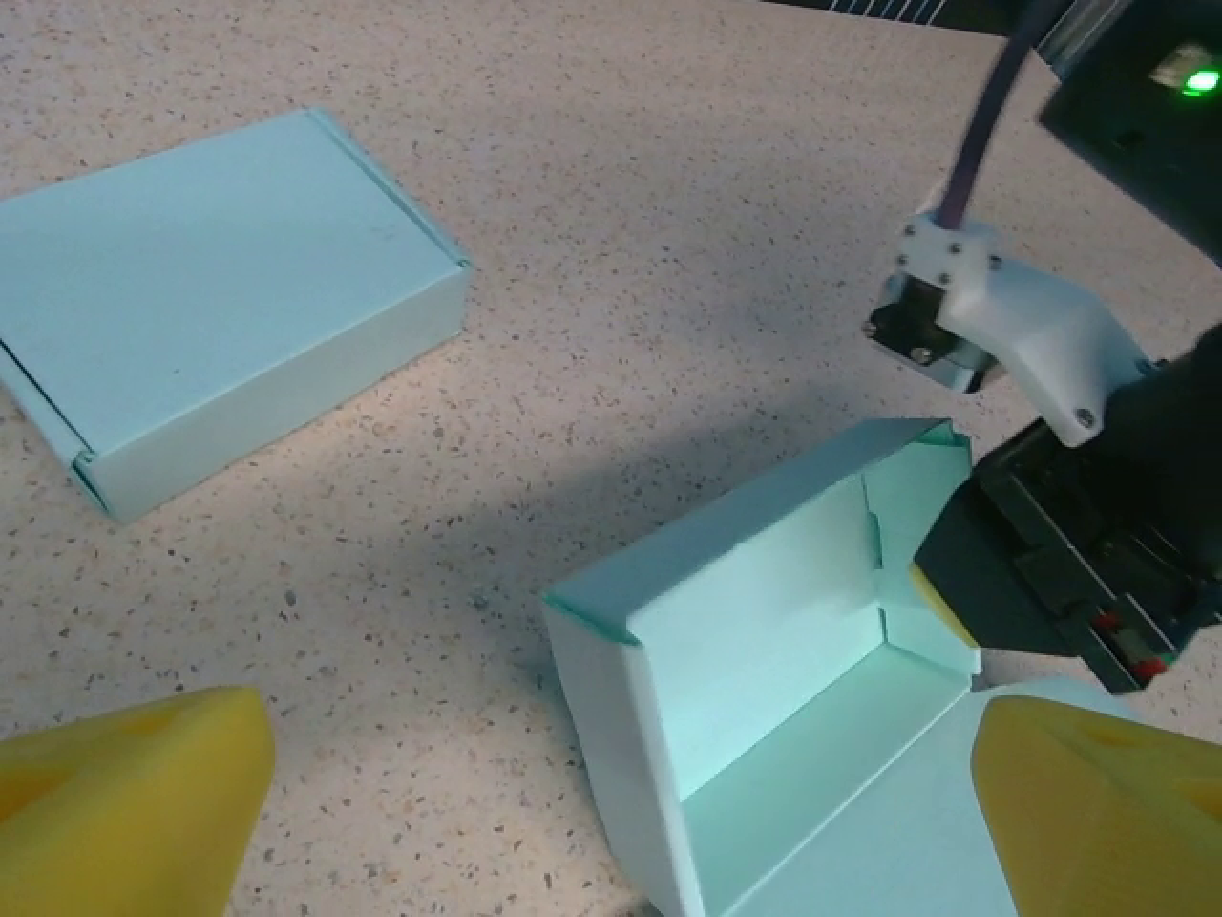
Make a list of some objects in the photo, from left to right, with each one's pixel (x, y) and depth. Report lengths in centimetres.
- light blue cardboard box: [167, 318]; 24.2 cm
- light blue cardboard box: [772, 719]; 27.6 cm

